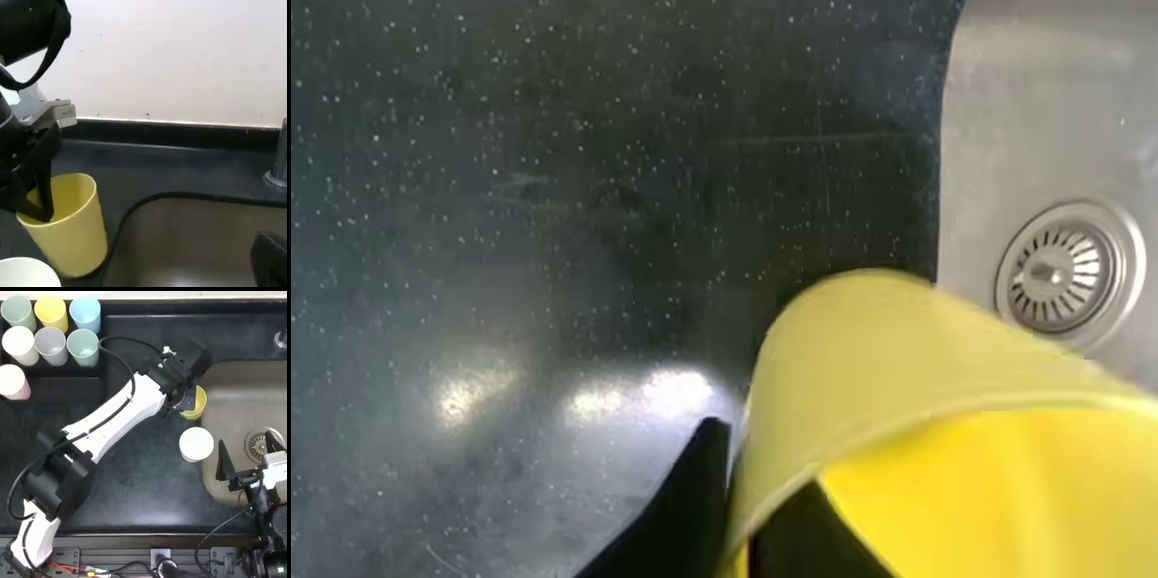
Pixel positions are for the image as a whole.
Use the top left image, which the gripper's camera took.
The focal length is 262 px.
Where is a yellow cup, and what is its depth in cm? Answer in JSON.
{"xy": [71, 227], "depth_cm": 22.6}
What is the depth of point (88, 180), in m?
0.26
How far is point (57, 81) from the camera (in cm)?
51.8
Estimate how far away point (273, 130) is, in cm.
46.0
